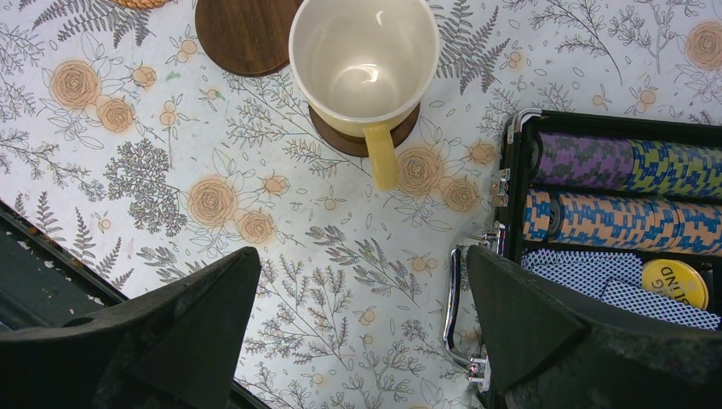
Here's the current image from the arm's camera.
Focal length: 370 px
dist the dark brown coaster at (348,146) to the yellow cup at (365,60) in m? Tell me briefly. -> 0.069 m or so.
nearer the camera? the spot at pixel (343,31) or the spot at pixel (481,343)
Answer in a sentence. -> The spot at pixel (343,31) sits closer.
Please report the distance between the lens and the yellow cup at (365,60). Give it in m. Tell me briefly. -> 0.291 m, roughly.
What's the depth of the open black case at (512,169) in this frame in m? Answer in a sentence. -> That's 0.269 m.
